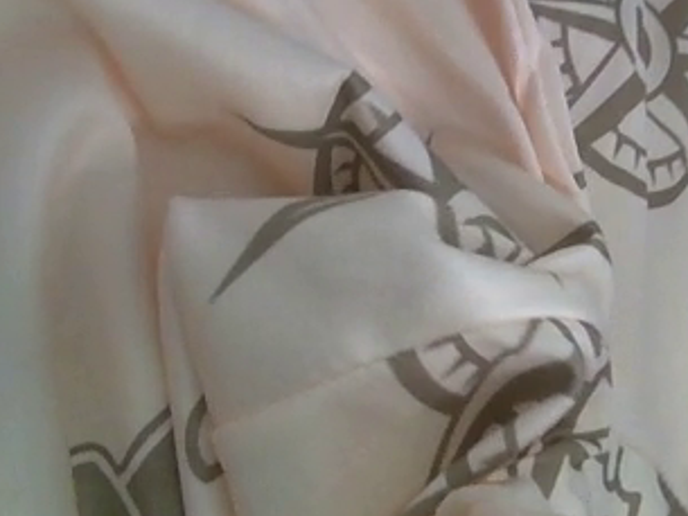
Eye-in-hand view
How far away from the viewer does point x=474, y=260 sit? The camera is 4.4 inches from point x=474, y=260.
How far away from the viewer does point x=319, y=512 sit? The camera is 4.4 inches from point x=319, y=512.
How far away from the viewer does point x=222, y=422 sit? The camera is 4.6 inches from point x=222, y=422.
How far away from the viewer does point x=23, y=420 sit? The camera is 4.7 inches from point x=23, y=420.
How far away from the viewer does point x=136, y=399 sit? The camera is 5.0 inches from point x=136, y=399.
